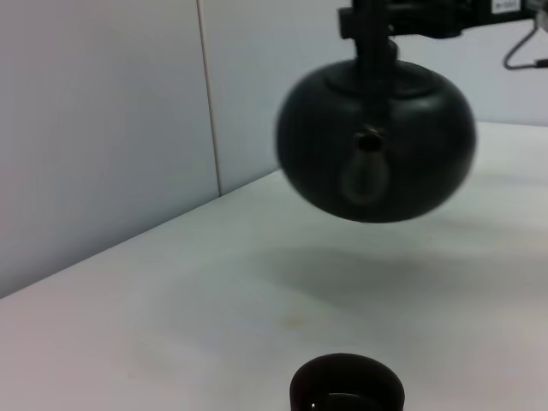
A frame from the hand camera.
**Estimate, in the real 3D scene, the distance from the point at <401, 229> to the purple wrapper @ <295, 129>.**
Not in the image

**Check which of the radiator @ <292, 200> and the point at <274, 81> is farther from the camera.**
No radiator visible

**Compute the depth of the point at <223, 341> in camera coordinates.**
About 32.7 cm

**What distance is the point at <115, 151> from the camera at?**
About 46.1 cm

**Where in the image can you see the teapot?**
<377, 141>

